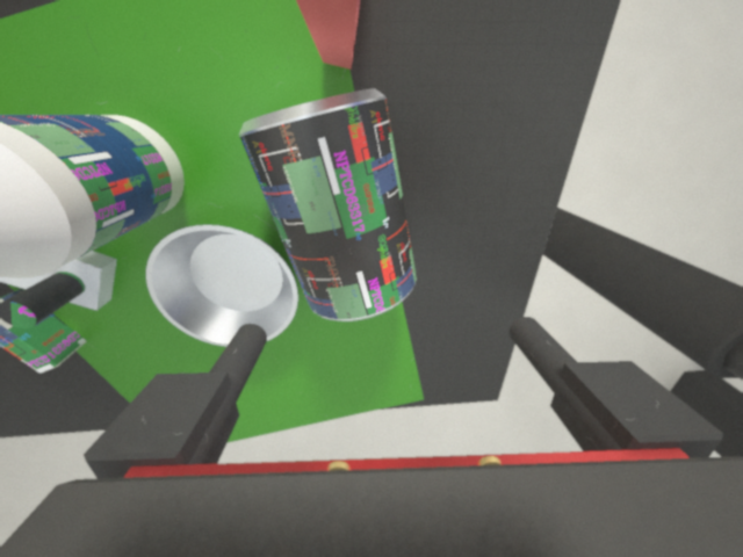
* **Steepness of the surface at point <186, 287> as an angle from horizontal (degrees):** 64
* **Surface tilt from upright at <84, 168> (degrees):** 0
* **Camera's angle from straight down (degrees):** 30
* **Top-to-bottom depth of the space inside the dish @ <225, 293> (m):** 0.025
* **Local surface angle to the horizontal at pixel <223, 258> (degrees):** 0
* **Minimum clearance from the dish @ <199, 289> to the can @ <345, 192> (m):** 0.007
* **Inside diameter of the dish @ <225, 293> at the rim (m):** 0.091
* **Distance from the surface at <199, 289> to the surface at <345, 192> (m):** 0.160
